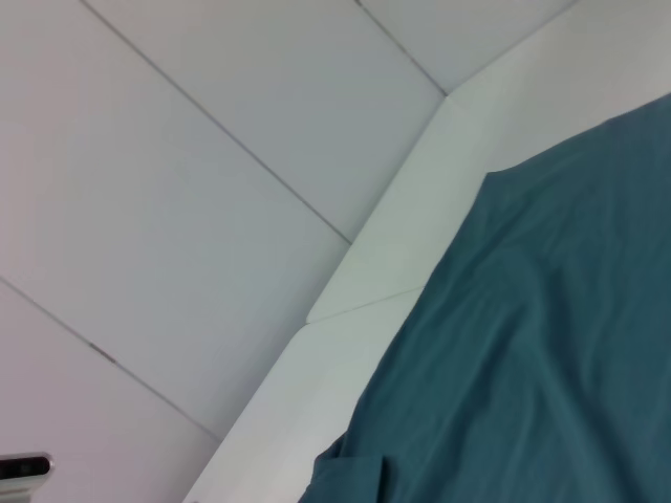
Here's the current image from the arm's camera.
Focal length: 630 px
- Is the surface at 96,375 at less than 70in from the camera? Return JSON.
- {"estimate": true}
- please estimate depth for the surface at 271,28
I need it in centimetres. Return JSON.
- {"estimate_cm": 107}
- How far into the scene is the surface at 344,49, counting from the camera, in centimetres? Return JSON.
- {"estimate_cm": 113}
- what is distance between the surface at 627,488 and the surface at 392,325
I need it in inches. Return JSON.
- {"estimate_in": 16}
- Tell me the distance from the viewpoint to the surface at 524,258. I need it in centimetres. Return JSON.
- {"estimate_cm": 57}
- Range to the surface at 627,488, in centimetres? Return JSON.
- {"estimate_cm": 33}
